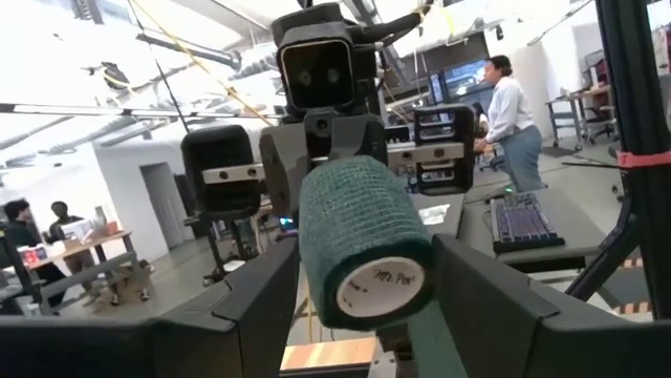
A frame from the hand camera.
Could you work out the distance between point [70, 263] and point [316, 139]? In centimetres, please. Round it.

Roughly 480cm in a straight line.

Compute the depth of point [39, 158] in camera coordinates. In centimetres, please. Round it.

The depth is 427cm.

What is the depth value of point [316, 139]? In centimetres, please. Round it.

21cm.

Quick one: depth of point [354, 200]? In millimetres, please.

That's 118mm.

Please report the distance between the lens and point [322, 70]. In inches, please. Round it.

Estimated at 8in.

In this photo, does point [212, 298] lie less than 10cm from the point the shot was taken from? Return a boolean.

true

